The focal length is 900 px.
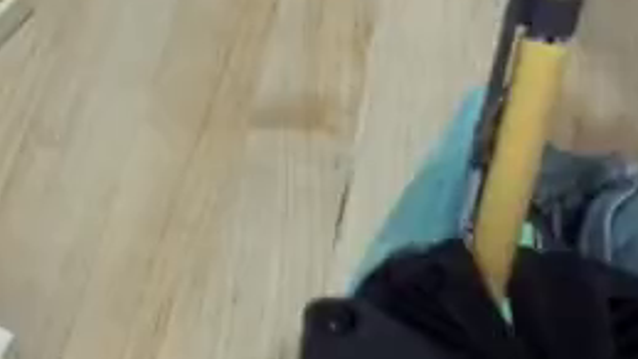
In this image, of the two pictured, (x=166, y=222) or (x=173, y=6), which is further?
(x=173, y=6)

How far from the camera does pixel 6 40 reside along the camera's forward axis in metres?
0.40

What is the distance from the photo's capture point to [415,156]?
38.0 cm

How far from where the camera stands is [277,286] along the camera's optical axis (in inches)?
13.66

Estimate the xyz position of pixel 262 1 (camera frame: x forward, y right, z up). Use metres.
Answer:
(0.419, -0.027, 0.083)

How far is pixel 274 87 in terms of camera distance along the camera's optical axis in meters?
0.40

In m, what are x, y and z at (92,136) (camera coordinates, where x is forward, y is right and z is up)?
(0.377, -0.096, 0.018)

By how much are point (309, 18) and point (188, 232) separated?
0.399 ft

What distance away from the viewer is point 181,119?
38.4 centimetres

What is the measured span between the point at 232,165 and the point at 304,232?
0.04 m

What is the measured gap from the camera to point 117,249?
0.35 metres

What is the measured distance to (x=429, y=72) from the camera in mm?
403

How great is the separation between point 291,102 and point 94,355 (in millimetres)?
137

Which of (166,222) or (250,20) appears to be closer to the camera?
(166,222)

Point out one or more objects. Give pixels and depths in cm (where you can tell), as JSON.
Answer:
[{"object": "yellow pen", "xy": [523, 116]}, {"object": "bag", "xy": [629, 215], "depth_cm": 31.3}]

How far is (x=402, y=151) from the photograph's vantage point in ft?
1.25

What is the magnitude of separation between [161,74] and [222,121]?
0.122 ft
